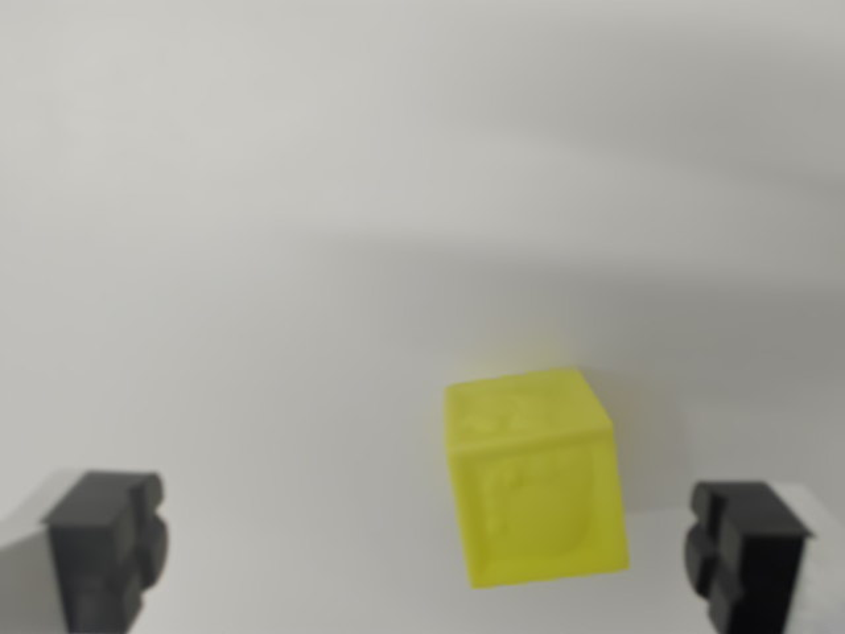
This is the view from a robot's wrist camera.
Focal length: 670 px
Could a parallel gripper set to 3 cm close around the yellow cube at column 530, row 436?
Nope
